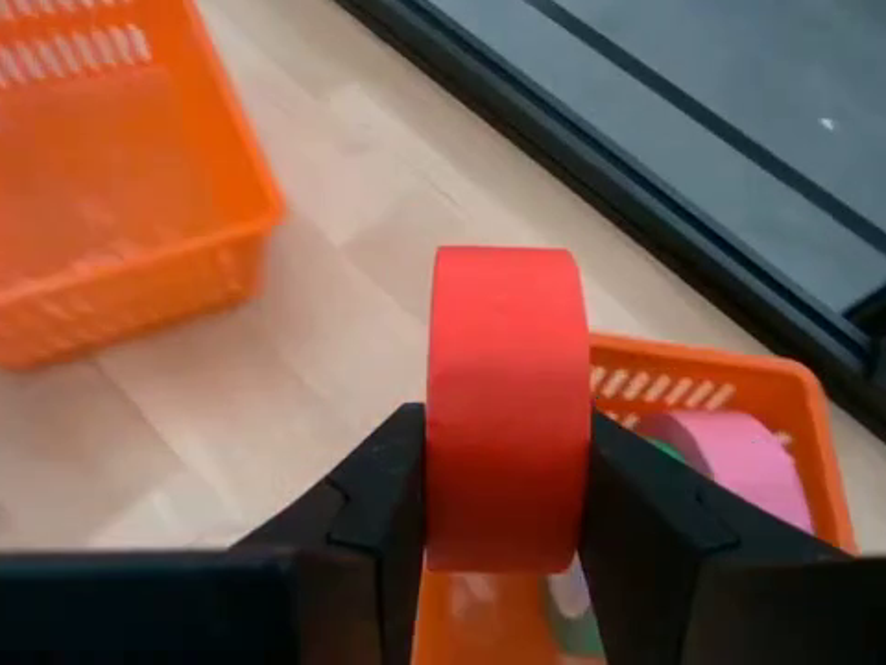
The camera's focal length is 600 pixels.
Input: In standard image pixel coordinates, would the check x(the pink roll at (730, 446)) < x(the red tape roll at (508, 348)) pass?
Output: no
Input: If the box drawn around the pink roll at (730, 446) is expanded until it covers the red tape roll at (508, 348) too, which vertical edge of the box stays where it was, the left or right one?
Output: right
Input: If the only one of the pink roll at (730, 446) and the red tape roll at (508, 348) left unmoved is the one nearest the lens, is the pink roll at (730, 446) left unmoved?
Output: no
